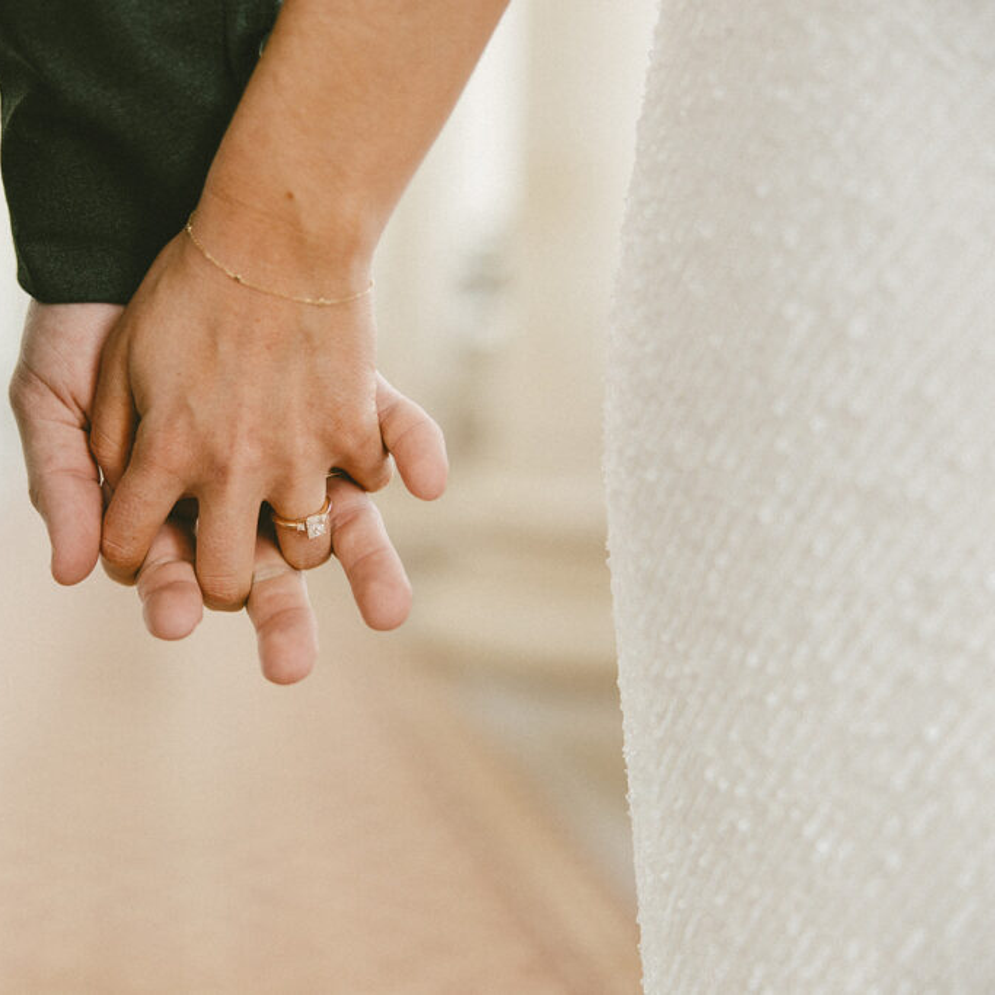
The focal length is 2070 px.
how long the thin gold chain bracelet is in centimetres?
About 5.9 centimetres.
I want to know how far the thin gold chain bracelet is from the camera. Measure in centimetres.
About 64.4 centimetres.
